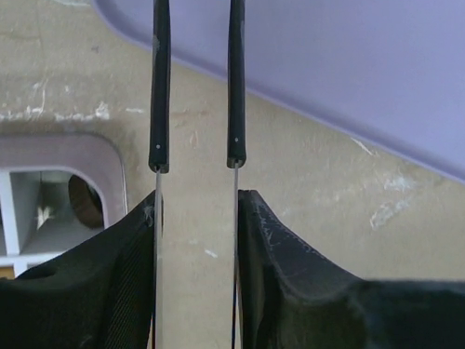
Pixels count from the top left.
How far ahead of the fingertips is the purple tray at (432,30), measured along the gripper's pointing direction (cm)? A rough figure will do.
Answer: 12
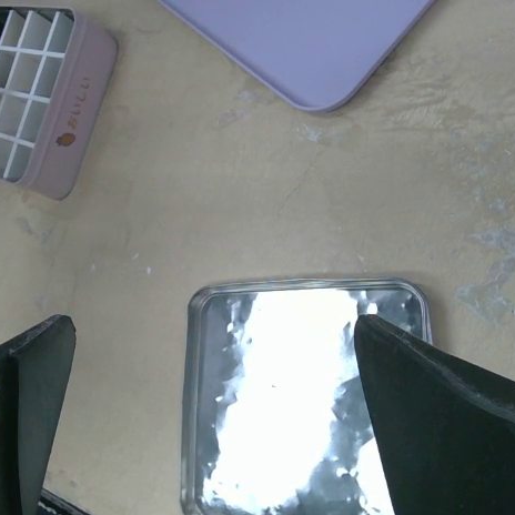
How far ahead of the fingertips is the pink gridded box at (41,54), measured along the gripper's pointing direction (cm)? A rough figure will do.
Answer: 39
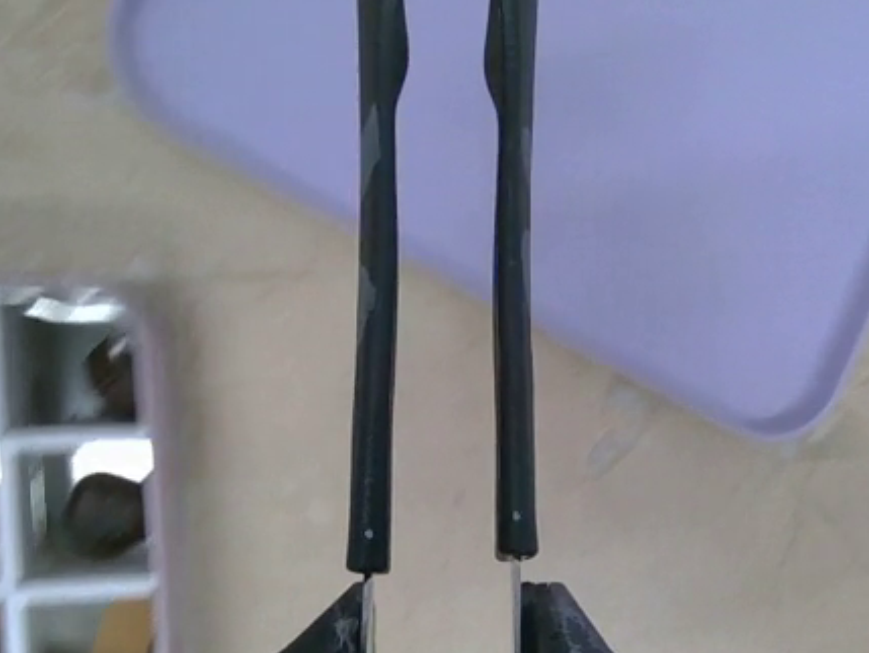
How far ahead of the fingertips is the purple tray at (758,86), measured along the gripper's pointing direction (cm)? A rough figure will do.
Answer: 27
